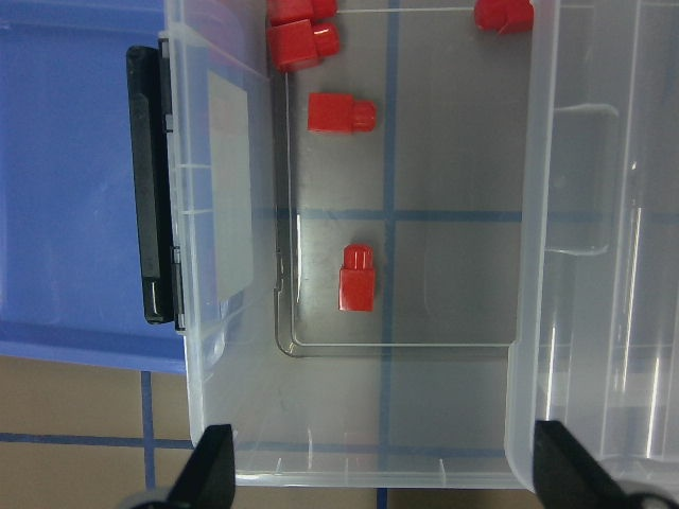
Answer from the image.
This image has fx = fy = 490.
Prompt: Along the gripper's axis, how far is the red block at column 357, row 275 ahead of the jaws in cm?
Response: 27.0

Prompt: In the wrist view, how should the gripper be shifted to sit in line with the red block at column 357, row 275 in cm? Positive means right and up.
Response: (-0.2, 1.1)

